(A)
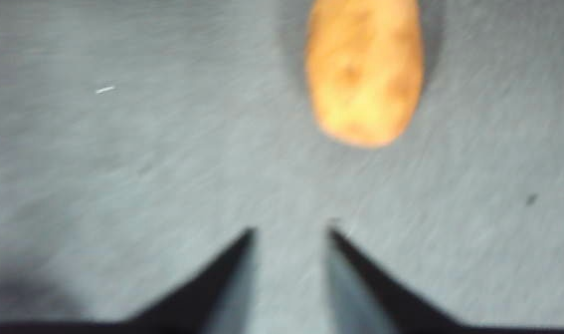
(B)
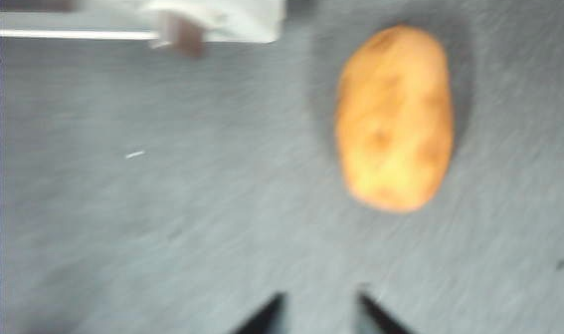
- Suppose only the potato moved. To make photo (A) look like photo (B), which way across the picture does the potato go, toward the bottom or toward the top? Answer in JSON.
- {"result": "toward the bottom"}
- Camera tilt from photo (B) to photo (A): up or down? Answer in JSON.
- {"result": "down"}
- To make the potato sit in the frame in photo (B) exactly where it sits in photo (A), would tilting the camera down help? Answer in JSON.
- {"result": "yes"}
